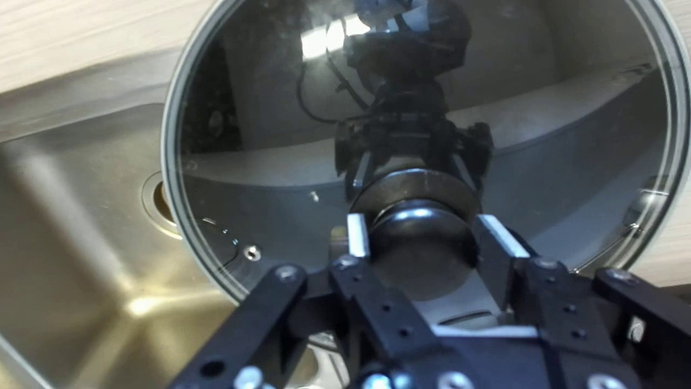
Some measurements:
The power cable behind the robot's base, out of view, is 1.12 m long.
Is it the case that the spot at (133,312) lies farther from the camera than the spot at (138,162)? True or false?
true
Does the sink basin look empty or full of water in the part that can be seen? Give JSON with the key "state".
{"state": "empty"}
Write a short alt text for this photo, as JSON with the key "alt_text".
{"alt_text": "A robot gripper at the black knob of a round glass lid, beside a metal sink"}
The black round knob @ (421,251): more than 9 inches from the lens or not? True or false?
false
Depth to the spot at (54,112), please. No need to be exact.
12 inches
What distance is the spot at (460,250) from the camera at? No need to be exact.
6 inches
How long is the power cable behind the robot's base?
The power cable is 1.12 m long.
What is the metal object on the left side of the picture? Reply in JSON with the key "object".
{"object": "sink"}
